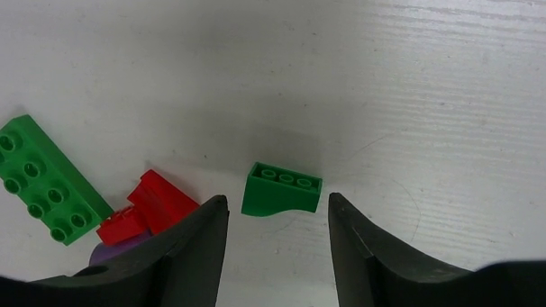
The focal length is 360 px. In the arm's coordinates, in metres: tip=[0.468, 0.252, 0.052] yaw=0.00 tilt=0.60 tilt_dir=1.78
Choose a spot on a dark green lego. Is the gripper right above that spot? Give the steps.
Dark green lego: at (37, 173)
Going straight down, the gripper lands at: (279, 197)
Error right in the image ~ -0.121 m
Error up in the image ~ 0.005 m
Image right, in the arm's axes = (cos(yaw), sin(yaw)) = (cos(0.00), sin(0.00)) = (1.000, 0.000)
Image up, in the arm's axes = (-sin(yaw), cos(yaw)) = (0.000, 1.000)
Move = error right * image right + error up * image up = -0.121 * (1.000, 0.000) + 0.005 * (0.000, 1.000) = (-0.121, 0.005) m
Goal = tip + move = (0.468, 0.252) + (-0.121, 0.005) = (0.347, 0.257) m
Length of the move = sqrt((-0.121)**2 + 0.005**2) = 0.121 m
Lined up (within 0.02 m)? 0.121 >= 0.02, so no
